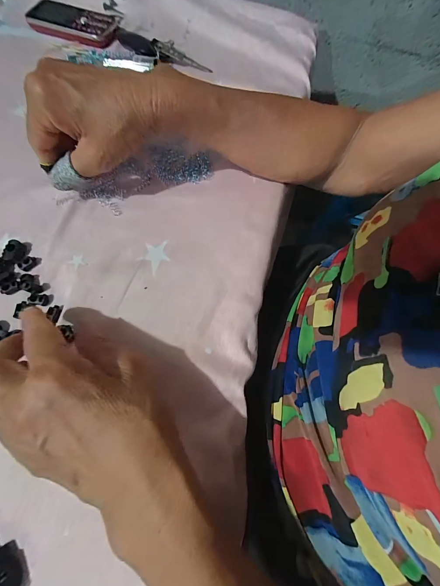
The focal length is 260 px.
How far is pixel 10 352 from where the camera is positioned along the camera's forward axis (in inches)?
6.89

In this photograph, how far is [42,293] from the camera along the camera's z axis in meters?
0.238

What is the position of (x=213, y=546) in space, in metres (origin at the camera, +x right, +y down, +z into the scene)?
(-0.003, 0.129, 0.132)

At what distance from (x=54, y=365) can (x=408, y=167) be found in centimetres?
31.5

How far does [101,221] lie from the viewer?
0.265 metres

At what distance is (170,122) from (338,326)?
0.210 meters

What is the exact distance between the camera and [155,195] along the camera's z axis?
0.276m

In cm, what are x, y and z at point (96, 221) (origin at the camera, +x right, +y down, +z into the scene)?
(-12.8, -7.5, 26.6)

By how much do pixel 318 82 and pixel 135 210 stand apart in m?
0.529

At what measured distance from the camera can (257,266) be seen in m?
0.242

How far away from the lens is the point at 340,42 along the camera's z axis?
1.527 feet

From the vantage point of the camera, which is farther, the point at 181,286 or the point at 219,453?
the point at 181,286

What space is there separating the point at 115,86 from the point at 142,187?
9.5cm

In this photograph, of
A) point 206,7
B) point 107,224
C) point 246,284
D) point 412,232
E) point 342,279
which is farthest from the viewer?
point 206,7

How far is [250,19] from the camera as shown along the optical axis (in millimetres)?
364

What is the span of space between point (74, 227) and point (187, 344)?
0.552ft

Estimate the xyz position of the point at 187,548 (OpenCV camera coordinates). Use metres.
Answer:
(-0.016, 0.127, 0.130)

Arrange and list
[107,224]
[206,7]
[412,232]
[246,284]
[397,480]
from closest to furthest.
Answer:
1. [397,480]
2. [412,232]
3. [246,284]
4. [107,224]
5. [206,7]

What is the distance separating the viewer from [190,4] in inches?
13.92

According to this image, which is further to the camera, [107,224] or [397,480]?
[107,224]

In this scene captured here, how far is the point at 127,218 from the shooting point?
0.268 meters

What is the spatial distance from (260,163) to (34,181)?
0.787 feet

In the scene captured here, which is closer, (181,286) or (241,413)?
(241,413)
